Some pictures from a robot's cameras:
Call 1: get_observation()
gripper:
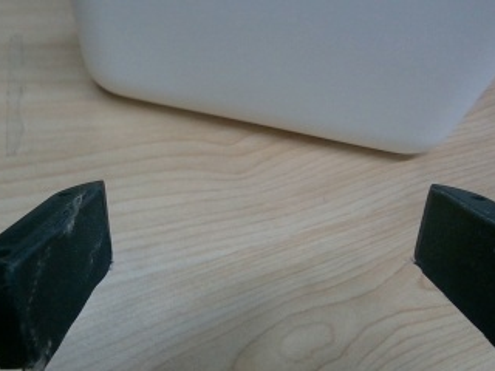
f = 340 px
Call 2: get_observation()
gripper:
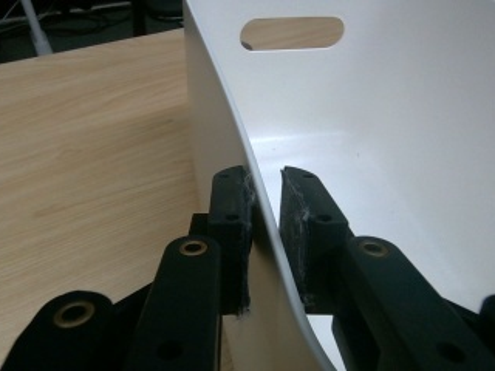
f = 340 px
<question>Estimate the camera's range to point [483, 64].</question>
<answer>about 221 mm</answer>
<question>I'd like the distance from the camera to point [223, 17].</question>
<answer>about 254 mm</answer>
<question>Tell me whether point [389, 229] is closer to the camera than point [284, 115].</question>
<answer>yes</answer>
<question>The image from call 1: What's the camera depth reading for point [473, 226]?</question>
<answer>about 78 mm</answer>
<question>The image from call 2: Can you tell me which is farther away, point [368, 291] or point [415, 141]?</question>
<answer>point [415, 141]</answer>
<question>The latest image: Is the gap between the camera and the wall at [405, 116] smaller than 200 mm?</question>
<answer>no</answer>
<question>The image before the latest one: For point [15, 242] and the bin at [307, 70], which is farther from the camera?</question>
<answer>the bin at [307, 70]</answer>
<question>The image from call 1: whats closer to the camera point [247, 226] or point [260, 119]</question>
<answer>point [247, 226]</answer>
